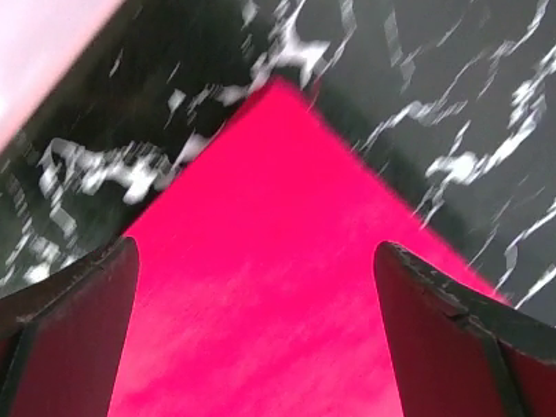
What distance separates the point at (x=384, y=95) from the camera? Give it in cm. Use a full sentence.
The estimated depth of the point at (x=384, y=95) from the camera is 20 centimetres.
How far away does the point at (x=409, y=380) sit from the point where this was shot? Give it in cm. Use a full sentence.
The z-distance from the camera to the point at (x=409, y=380) is 12 centimetres.
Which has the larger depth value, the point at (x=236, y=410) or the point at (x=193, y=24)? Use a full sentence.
Of the point at (x=236, y=410) and the point at (x=193, y=24), the more distant from the viewpoint is the point at (x=236, y=410).
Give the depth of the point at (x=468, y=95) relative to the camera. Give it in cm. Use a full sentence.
From where the picture was taken, the point at (x=468, y=95) is about 21 centimetres away.
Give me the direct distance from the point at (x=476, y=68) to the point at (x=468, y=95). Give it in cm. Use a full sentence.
Measured point to point, the point at (x=476, y=68) and the point at (x=468, y=95) are 1 centimetre apart.
